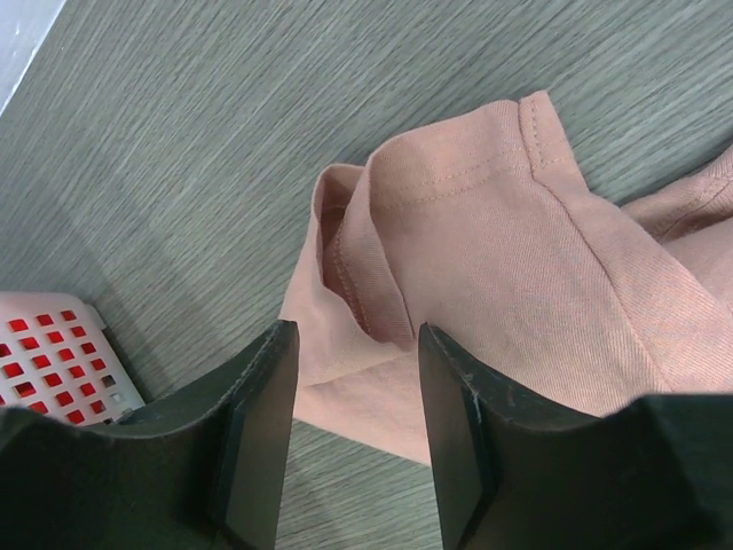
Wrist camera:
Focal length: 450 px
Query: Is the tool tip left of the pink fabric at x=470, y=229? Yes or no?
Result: Yes.
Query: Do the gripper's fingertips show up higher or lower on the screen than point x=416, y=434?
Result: Higher.
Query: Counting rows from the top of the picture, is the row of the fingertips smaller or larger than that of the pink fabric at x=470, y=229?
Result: Larger.
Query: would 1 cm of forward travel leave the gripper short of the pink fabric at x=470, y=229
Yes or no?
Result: Yes.
